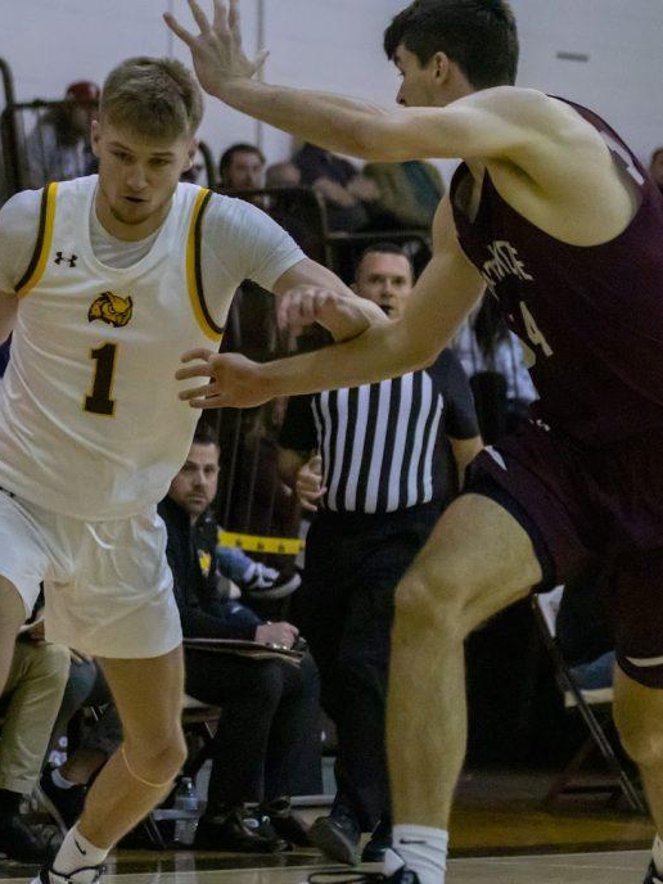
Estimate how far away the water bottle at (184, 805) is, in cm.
1367.4
